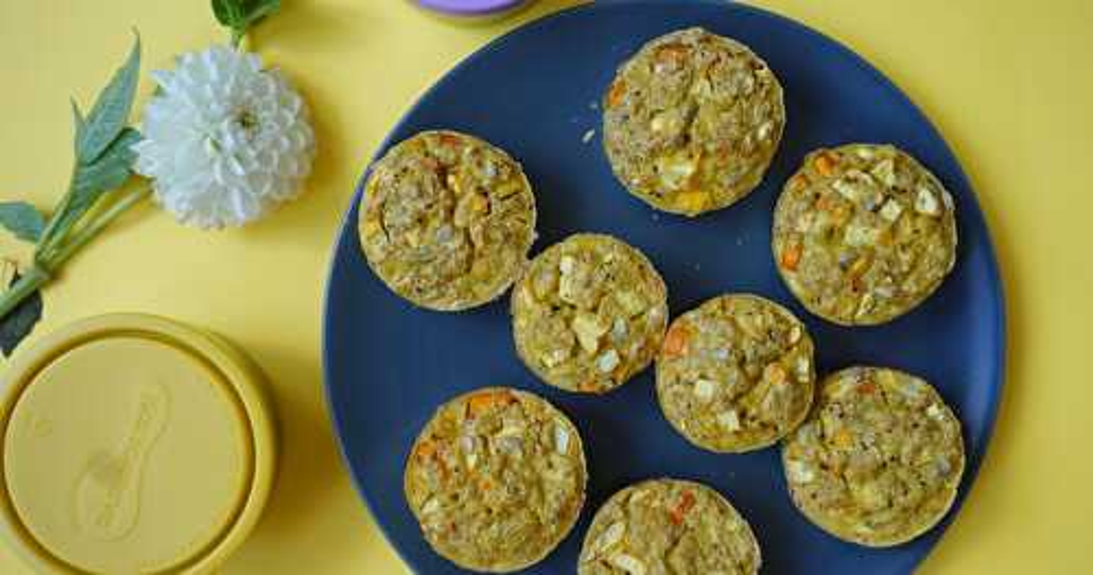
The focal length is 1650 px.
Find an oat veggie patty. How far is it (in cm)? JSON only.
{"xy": [691, 121], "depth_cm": 63.0}
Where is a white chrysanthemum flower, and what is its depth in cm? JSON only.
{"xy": [224, 138], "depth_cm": 63.2}
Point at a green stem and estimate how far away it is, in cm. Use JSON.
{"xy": [95, 228], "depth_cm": 67.4}
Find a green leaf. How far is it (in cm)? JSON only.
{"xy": [110, 110], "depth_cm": 66.8}
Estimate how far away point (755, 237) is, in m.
0.655
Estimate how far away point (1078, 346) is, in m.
0.671
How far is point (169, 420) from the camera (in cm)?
62.2
